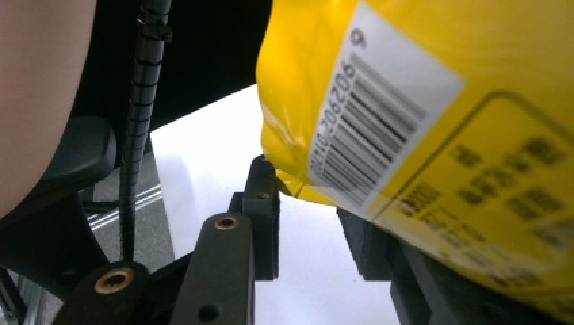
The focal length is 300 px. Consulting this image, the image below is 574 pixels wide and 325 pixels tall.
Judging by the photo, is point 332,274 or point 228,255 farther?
point 332,274

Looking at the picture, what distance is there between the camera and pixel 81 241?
29.2 centimetres

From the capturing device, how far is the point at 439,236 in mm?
56

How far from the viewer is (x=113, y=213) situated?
3.858 feet

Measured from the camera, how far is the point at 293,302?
0.671 ft

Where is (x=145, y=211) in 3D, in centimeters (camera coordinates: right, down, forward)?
(-56.6, 20.0, 117.7)

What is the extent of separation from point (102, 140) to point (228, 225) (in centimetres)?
21.6

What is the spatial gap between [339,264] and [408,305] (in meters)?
0.151

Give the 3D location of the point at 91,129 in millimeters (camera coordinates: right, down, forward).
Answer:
(-166, -28, 249)

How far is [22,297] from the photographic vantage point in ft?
3.202

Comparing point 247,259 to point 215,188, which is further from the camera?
point 215,188

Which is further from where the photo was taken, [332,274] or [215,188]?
[215,188]

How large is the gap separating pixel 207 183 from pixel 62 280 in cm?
18.3

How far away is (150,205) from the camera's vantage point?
47.09 inches

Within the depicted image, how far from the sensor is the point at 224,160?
12.27 inches

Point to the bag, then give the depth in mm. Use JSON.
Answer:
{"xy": [420, 115], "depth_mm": 43}

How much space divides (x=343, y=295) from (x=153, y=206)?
1.145 m

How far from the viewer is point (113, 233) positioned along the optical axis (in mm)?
1115
